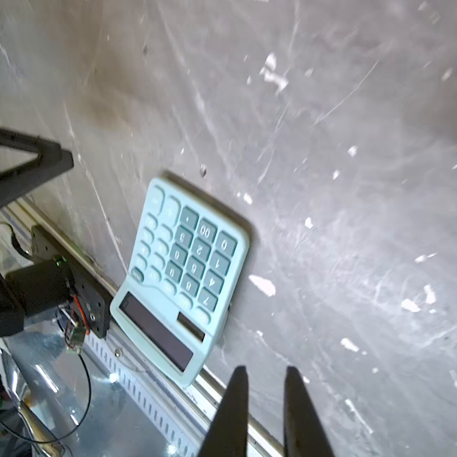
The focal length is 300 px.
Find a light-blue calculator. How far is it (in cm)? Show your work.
Location: (170, 302)
Edge pixels: (152, 361), (204, 201)
Size in the image = √((204 − 152)² + (361 − 201)²) = 168 px
Physical size ≈ 15.3 cm
Depth = focal length × physical size ÷ size in the image = 300 × 15.3 ÷ 168 = 27.3 cm
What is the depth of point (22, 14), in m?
0.400
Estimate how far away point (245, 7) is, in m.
0.218
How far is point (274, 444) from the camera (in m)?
0.279
